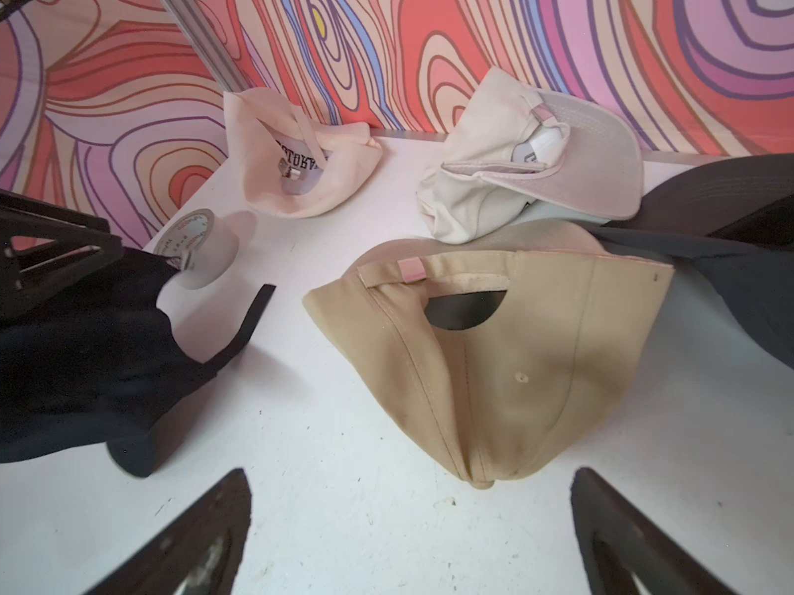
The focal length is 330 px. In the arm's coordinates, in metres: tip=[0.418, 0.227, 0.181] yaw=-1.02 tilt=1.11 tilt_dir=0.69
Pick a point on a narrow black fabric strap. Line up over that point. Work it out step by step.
Narrow black fabric strap: pixel (266, 292)
Where the gripper would land: (482, 527)
Gap right in the image ≈ -0.234 m
Gap up in the image ≈ 0.226 m
Image right, in the arm's axes = (cos(yaw), sin(yaw)) = (cos(-1.02), sin(-1.02)) = (0.523, -0.852)
Image up, in the arm's axes = (-sin(yaw), cos(yaw)) = (0.852, 0.523)
Move = gap right × image right + gap up × image up = -0.234 × (0.523, -0.852) + 0.226 × (0.852, 0.523) = (0.070, 0.318) m
New position = tip + move = (0.418, 0.227) + (0.070, 0.318) = (0.488, 0.545) m
Length of the move = √(0.070² + 0.318²) = 0.326 m
Lined up before the move (within 0.02 m)? 0.326 ≥ 0.02, so no
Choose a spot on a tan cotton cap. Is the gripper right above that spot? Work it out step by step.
Tan cotton cap: pixel (494, 393)
Where the gripper would land: (482, 527)
Gap right in the image ≈ 0.020 m
Gap up in the image ≈ 0.073 m
Image right, in the arm's axes = (cos(yaw), sin(yaw)) = (cos(-1.02), sin(-1.02)) = (0.523, -0.852)
Image up, in the arm's axes = (-sin(yaw), cos(yaw)) = (0.852, 0.523)
Move = gap right × image right + gap up × image up = 0.020 × (0.523, -0.852) + 0.073 × (0.852, 0.523) = (0.073, 0.021) m
New position = tip + move = (0.418, 0.227) + (0.073, 0.021) = (0.491, 0.248) m
Length of the move = √(0.073² + 0.021²) = 0.076 m
Lined up (within 0.02 m)? 0.076 ≥ 0.02, so no
